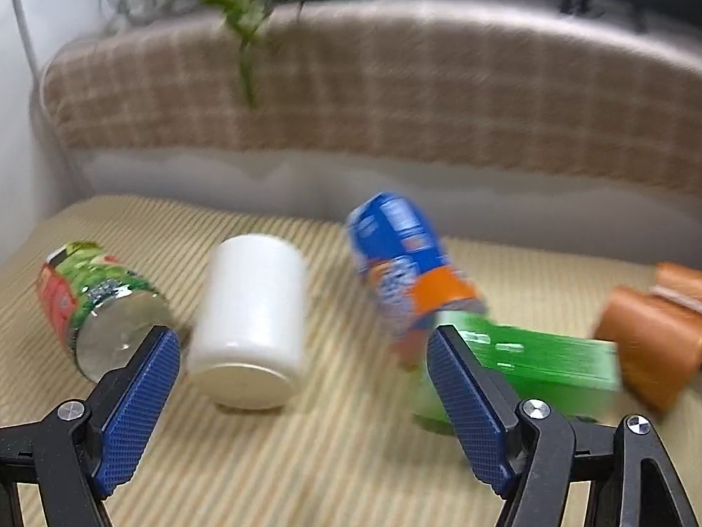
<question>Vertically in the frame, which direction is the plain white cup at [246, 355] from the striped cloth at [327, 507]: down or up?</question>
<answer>up</answer>
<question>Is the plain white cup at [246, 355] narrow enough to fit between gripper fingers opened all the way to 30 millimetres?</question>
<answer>no</answer>
